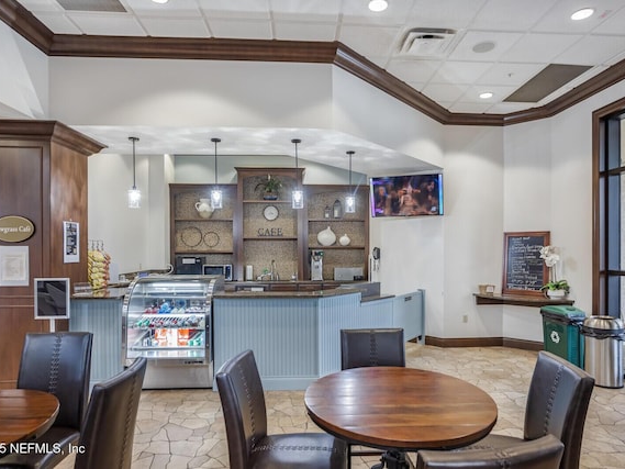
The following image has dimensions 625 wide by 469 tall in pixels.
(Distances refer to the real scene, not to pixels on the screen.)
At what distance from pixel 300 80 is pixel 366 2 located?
3.15ft

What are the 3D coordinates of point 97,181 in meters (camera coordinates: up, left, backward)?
(0.71, 2.89, -5.22)

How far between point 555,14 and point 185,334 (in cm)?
455

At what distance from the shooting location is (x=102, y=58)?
12.2 ft

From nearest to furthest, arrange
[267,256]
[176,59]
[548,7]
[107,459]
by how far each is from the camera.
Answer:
[107,459] → [548,7] → [176,59] → [267,256]

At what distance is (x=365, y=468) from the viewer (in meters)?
2.68

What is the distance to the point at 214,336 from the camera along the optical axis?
161 inches

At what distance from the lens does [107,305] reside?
4.07m

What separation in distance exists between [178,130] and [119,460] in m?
2.91

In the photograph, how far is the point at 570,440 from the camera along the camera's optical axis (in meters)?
1.73

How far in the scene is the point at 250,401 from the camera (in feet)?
6.92

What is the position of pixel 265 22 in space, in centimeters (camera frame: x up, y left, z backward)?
(185, 41, -337)

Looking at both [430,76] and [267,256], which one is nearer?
[430,76]

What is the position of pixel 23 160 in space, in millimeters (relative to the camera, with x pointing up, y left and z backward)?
(684, 2683, -3623)

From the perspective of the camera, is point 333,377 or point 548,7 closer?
point 333,377

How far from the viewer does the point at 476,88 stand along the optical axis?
4.76m

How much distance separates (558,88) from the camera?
4812 mm

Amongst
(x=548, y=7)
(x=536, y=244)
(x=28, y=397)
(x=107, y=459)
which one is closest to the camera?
(x=107, y=459)

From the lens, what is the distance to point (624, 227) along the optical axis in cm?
452

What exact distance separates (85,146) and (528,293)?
5.83 meters

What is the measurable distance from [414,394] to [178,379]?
2.93 metres

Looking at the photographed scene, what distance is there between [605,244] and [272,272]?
16.3 feet
